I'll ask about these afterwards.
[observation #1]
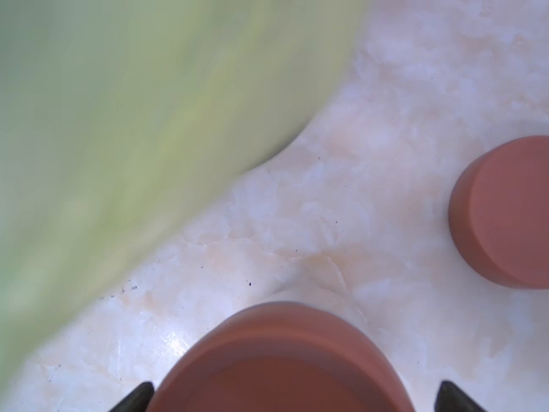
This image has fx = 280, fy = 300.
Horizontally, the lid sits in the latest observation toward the right.
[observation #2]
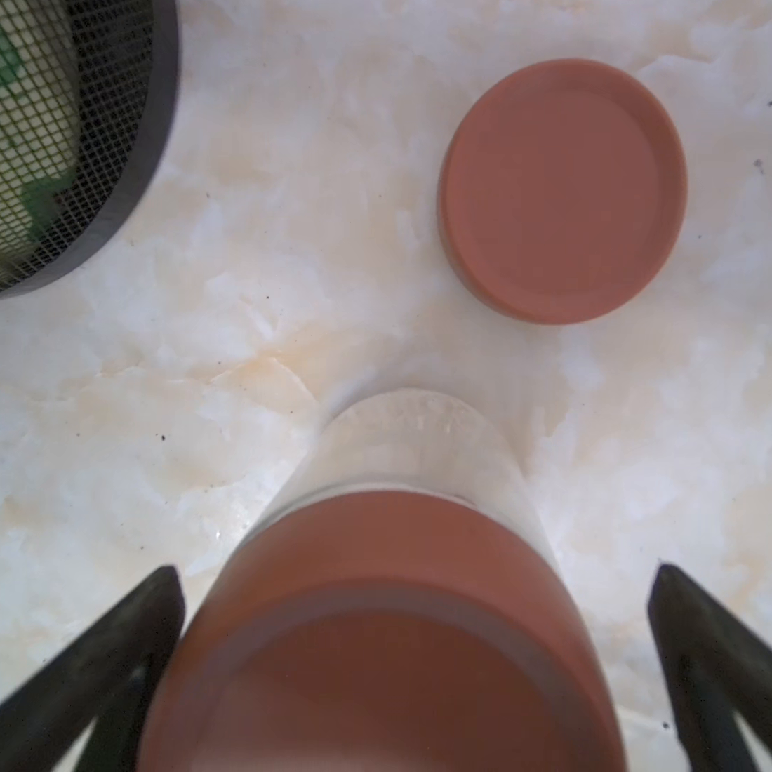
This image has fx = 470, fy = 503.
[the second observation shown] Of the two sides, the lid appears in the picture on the right.
